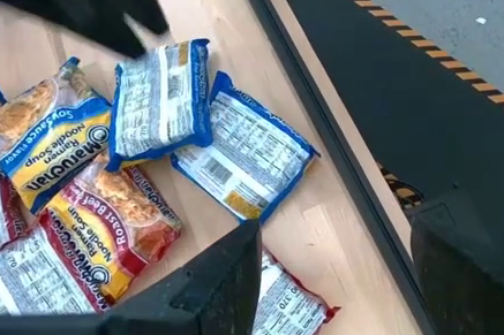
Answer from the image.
Query: If the camera were level and pointing due south, would the blue-and-yellow noodle packet seen at (x=43, y=135) be toward the west or east?
[a] east
[b] west
Result: a
Query: As a diptych made by cutting this image in two, which panel omits the blue-and-yellow noodle packet seen at (x=43, y=135), right or left?
[a] right
[b] left
Result: a
